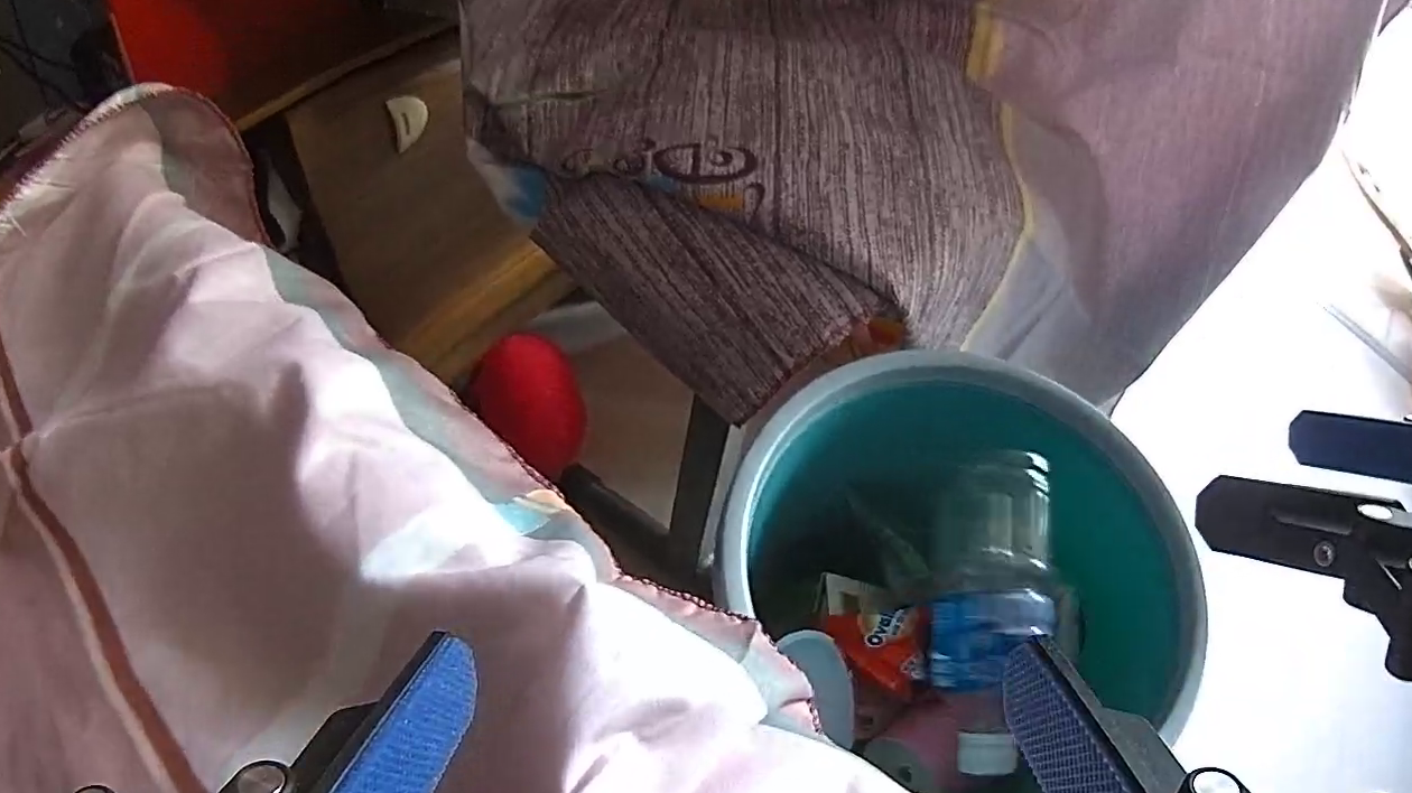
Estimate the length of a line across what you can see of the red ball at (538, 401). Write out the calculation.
Real span ≈ 14.2 cm
Opposite edges: (487, 351), (581, 444)
Span in the image = √((581 − 487)² + (444 − 351)²) = 132 px
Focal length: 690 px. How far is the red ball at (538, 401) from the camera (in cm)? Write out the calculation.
Depth = focal length × real span / span in the image = 690 × 14.2 / 132 = 74.2 cm
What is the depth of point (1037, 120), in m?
0.436
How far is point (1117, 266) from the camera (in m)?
0.495
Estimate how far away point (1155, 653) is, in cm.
28.3
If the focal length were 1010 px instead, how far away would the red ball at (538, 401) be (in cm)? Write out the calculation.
Depth = focal length × real span / span in the image = 1010 × 14.2 / 132 = 108.7 cm
